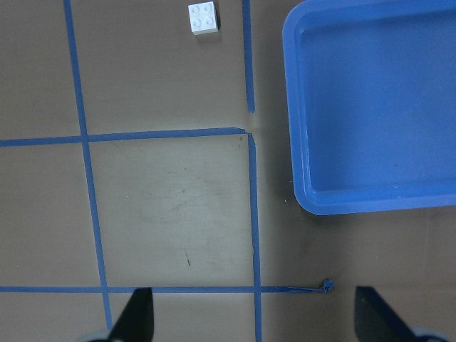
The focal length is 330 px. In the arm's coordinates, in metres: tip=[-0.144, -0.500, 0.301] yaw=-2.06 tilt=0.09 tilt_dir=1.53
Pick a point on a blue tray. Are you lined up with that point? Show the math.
Blue tray: at (371, 64)
Where the gripper would land: (257, 179)
Error right in the picture ~ 0.148 m
Error up in the picture ~ 0.150 m
Picture right, in the arm's axes = (cos(yaw), sin(yaw)) = (cos(-2.06), sin(-2.06)) = (-0.470, -0.883)
Picture up, in the arm's axes = (-sin(yaw), cos(yaw)) = (0.883, -0.470)
Move = error right * picture right + error up * picture up = 0.148 * (-0.470, -0.883) + 0.150 * (0.883, -0.470) = (0.063, -0.201) m
Target = tip + move = (-0.144, -0.500) + (0.063, -0.201) = (-0.081, -0.701) m
Distance to move = sqrt(0.063**2 + (-0.201)**2) = 0.211 m
Lined up (within 0.02 m)? 0.211 >= 0.02, so no
